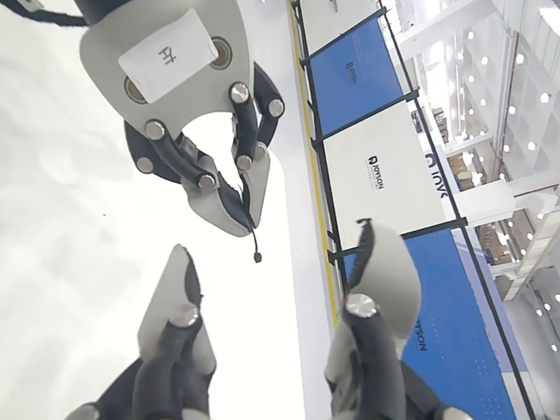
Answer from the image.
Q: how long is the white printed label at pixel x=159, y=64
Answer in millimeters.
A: 39 mm
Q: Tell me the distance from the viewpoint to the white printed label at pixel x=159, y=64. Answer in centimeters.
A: 12.2 cm
